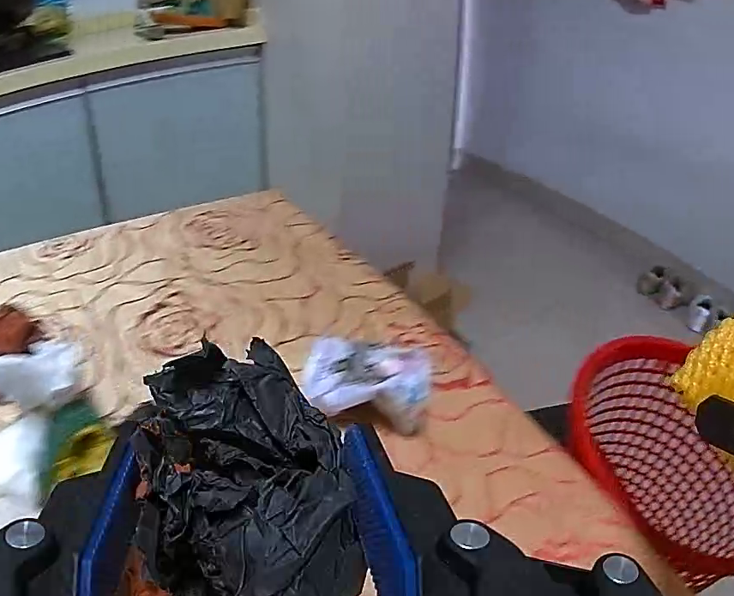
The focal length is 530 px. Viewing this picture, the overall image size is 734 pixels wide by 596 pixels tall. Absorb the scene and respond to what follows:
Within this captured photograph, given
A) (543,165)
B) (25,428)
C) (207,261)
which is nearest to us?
(25,428)

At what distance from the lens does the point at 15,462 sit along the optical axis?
19.5cm

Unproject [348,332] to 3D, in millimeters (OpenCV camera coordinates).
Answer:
(-12, 23, 351)

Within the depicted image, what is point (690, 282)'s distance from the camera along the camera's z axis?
1.714 metres

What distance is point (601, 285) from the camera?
5.721 feet

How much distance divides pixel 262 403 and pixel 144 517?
0.037 meters

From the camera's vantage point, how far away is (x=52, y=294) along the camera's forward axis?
356mm

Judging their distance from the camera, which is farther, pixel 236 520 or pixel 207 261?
pixel 207 261

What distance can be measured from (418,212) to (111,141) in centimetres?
67.0

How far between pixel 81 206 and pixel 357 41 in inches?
24.24

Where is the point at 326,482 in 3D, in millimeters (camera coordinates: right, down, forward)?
(-8, 39, 108)

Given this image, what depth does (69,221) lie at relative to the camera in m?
0.917

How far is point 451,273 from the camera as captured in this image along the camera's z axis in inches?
67.50

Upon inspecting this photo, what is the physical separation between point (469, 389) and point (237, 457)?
22.4 centimetres

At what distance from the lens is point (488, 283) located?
5.544ft

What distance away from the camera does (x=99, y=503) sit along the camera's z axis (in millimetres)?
77

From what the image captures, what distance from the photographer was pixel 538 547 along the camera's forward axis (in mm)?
228

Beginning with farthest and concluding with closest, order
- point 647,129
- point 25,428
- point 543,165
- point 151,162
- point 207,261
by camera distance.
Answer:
point 543,165
point 647,129
point 151,162
point 207,261
point 25,428

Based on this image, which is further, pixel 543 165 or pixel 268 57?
pixel 543 165

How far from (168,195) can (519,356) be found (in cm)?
98.0

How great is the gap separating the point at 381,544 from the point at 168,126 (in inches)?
41.03

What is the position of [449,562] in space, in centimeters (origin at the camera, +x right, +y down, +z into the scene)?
(1.5, 4.1, 7.5)

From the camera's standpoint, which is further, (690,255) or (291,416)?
(690,255)
